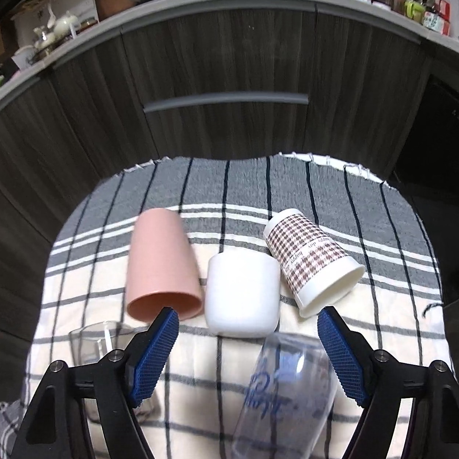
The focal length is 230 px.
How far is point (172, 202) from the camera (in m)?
0.305
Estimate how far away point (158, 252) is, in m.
0.194
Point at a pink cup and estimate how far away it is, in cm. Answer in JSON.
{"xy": [163, 272], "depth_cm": 18.2}
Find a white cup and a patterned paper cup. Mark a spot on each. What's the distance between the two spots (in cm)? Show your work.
White cup: at (242, 293), depth ≈ 17.4 cm
Patterned paper cup: at (320, 272), depth ≈ 17.3 cm
Difference in the image plane ≈ 6.4 cm
Depth difference = 17.4 - 17.3 = 0.1 cm
Distance = sqrt(difference in the image plane^2 + depth difference^2) = sqrt(6.4^2 + 0.1^2) = 6.4 cm
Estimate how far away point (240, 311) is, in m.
0.169
